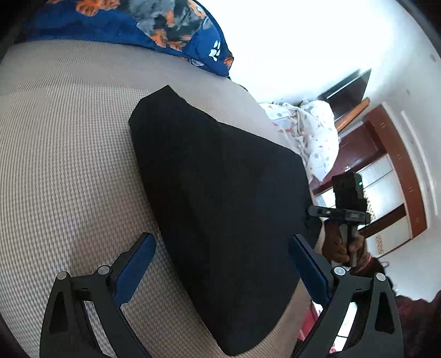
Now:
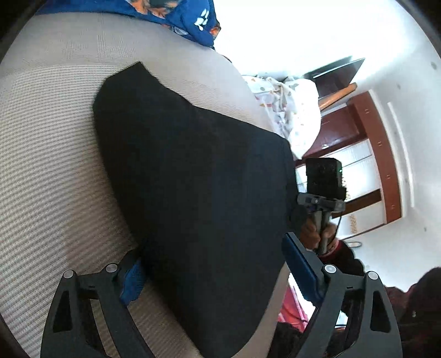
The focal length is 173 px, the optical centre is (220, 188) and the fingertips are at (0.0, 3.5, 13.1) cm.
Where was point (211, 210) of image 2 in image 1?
[232, 212]
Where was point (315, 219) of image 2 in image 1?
[341, 232]
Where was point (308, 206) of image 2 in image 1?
[328, 218]
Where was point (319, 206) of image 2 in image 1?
[342, 219]
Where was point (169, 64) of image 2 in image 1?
[192, 90]
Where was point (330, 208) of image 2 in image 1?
[354, 222]
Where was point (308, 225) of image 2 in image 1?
[334, 239]
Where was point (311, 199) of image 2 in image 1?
[322, 210]
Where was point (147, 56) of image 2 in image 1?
[173, 82]
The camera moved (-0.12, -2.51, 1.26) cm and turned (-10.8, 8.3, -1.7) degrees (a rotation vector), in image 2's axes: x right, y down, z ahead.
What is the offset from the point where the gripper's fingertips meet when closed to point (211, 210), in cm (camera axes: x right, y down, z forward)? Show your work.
Same point in image 1: (232, 212)
Lens distortion: small
With the camera's turn undone = (232, 212) rotated by (10.8, -8.3, 1.7) degrees = (207, 179)
Disparity in y = 179 − 210 = -31 px
Pixels from centre = 179 − 188 = -9 px
Depth = (focal length × move down − pixels from centre × move ahead) / disparity = (173 × (-2.51) − (-9) × 1.26) / (-31) = (-434.23 − (-11.34)) / (-31) = -422.89 / (-31) = 13.6 cm
Right of the camera = (x − centre x) × depth / focal length = (211 − 220) × 13.6 / 173 = -0.7 cm
Down from the camera = (y − centre y) × depth / focal length = (210 − 188) × 13.6 / 173 = 1.7 cm
Offset = (right, down, depth) − fingertips = (-0.7, 1.7, 13.6) − (0.0, 3.5, 13.1) = (-0.7, -1.8, 0.5) cm
Between the fingers? maybe
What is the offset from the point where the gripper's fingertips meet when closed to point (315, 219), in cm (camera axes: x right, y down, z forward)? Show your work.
Same point in image 1: (341, 232)
Lens distortion: too large to triangulate
Depth ≈ 30.9 cm
Right of the camera ≈ 19.5 cm
Down from the camera ≈ 6.4 cm
Offset = (right, down, depth) − fingertips = (19.5, 6.4, 30.9) − (0.0, 3.5, 13.1) = (19.5, 2.9, 17.8) cm
Between the fingers? no
